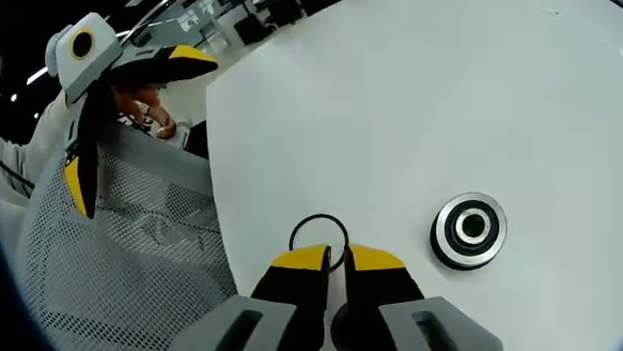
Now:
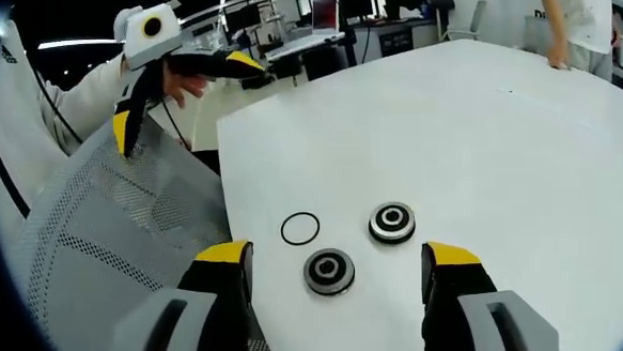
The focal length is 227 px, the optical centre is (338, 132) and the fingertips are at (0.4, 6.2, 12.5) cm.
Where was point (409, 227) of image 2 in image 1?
[499, 242]
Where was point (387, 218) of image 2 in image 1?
[465, 231]
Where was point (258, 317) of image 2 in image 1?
out of view
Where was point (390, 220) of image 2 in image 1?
[470, 236]
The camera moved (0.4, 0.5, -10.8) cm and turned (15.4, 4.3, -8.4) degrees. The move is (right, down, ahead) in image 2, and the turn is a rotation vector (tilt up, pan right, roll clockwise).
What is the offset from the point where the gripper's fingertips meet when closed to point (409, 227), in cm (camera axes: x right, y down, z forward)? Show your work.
Same point in image 1: (499, 242)
Lens distortion: too large to triangulate
Estimated depth ~ 17.6 cm
Right of the camera ~ 6.1 cm
Down from the camera ~ 8.1 cm
From the fingertips = (right, down, depth) - fingertips = (6.1, 8.1, 17.6) - (0.4, 6.2, 12.5) = (5.7, 1.9, 5.1) cm
Between the fingers? no
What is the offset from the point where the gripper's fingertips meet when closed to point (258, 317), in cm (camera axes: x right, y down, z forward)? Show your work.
Same point in image 1: out of view, so can't triangulate
Estimated depth ~ 13.9 cm
Right of the camera ~ -7.0 cm
Down from the camera ~ 16.0 cm
From the fingertips = (right, down, depth) - fingertips = (-7.0, 16.0, 13.9) - (0.4, 6.2, 12.5) = (-7.4, 9.8, 1.4) cm
Between the fingers? no
